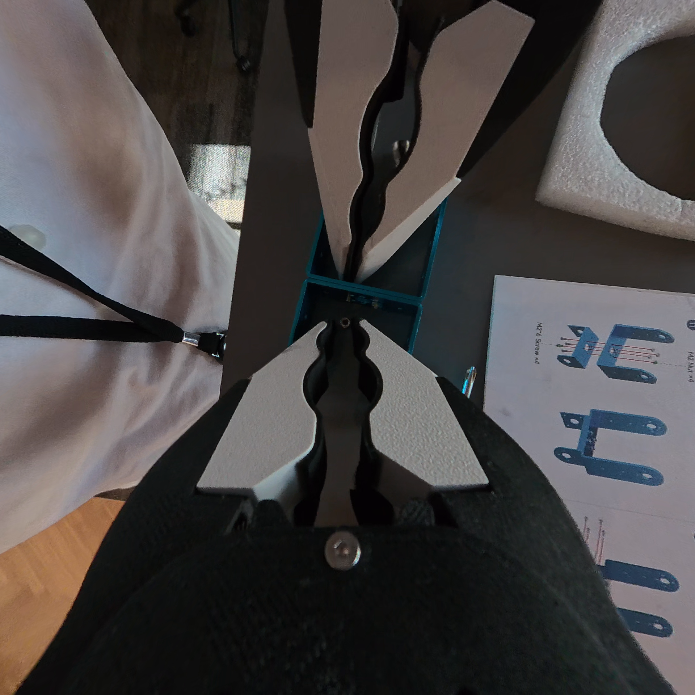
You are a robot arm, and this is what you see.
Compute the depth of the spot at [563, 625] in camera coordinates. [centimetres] 4.2 centimetres or so.
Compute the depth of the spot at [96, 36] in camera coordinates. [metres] Approximately 0.165 metres.
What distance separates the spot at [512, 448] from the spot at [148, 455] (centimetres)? I get 26.4 centimetres.
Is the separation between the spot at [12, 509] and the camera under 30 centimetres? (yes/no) Yes
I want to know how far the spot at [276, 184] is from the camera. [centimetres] 16.8 centimetres, roughly.
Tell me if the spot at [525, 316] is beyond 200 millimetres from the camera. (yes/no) No
